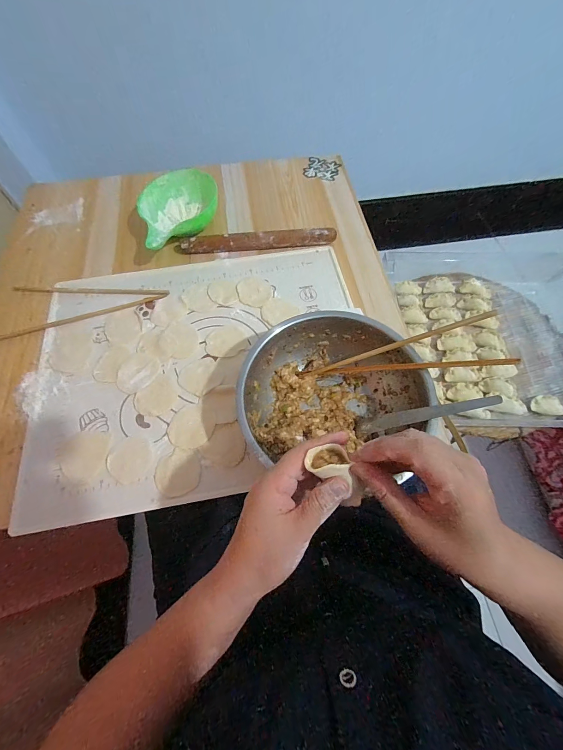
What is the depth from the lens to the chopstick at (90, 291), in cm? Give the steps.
Opposite edges: (12, 288), (169, 294)
Real span across the line of sight ≈ 26.9 cm
Apparent span = √((169 - 12)² + (294 - 288)²) = 157 px
Focal length ≈ 300 px
Distance from the camera = focal length · real span / apparent span = 300 · 26.9 / 157 = 51.4 cm
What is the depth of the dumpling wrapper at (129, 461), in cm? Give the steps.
Opposite edges: (128, 437), (128, 485)
Real span across the line of sight ≈ 6.3 cm
Apparent span = 485 - 437 = 48 px
Distance from the camera = focal length · real span / apparent span = 300 · 6.3 / 48 = 39.4 cm
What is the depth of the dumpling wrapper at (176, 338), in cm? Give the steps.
Opposite edges: (158, 340), (199, 340)
Real span across the line of sight ≈ 6.5 cm
Apparent span = 199 - 158 = 41 px
Distance from the camera = focal length · real span / apparent span = 300 · 6.5 / 41 = 47.6 cm
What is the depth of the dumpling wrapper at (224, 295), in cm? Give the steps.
Opposite edges: (207, 293), (237, 293)
Real span across the line of sight ≈ 5.1 cm
Apparent span = 237 - 207 = 30 px
Distance from the camera = focal length · real span / apparent span = 300 · 5.1 / 30 = 51.0 cm
